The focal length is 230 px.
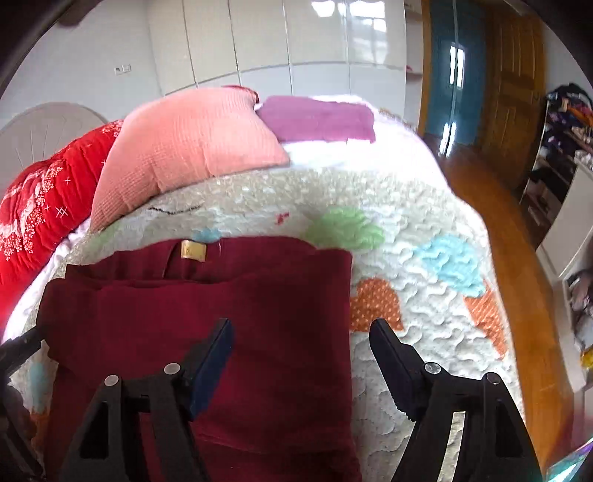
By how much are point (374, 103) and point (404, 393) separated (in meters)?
1.93

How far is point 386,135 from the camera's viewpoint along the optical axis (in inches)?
18.64

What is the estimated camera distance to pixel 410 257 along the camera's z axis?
0.730 feet

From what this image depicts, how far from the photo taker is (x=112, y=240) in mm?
287

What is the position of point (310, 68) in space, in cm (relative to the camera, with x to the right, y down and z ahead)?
(9.2, -142.4, 125.3)

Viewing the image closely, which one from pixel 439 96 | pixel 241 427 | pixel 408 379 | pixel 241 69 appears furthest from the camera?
pixel 439 96

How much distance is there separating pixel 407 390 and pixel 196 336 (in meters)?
0.15

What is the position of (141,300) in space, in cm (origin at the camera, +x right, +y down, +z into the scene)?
(-15.0, 3.8, 18.0)

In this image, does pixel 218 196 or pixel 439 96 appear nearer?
pixel 218 196

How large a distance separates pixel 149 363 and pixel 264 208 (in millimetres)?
233

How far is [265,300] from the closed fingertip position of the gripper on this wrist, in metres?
0.04

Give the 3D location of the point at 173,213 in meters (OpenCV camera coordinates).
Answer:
(-0.191, -0.073, 0.311)

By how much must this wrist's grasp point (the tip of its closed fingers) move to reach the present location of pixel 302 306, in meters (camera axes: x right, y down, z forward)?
(0.002, -0.004, 0.032)

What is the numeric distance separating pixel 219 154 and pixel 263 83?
5.312ft

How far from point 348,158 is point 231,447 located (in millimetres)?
443

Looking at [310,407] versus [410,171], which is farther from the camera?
[410,171]

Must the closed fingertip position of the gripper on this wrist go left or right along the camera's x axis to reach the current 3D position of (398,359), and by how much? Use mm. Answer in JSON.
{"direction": "right", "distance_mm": 39}

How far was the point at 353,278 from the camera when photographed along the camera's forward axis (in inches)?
8.35

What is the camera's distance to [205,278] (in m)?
0.21

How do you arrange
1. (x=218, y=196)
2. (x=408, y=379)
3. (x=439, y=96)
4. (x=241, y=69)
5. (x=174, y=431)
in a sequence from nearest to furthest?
1. (x=174, y=431)
2. (x=408, y=379)
3. (x=218, y=196)
4. (x=241, y=69)
5. (x=439, y=96)

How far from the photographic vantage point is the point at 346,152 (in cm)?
41.1

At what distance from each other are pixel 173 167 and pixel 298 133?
0.946ft

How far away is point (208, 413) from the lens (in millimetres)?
119

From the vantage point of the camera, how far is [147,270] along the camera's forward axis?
22.4cm

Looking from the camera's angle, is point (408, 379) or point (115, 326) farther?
point (115, 326)

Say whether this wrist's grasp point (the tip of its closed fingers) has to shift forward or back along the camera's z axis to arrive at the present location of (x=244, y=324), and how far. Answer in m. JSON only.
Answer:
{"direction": "forward", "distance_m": 0.028}

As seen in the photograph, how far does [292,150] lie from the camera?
42.4cm
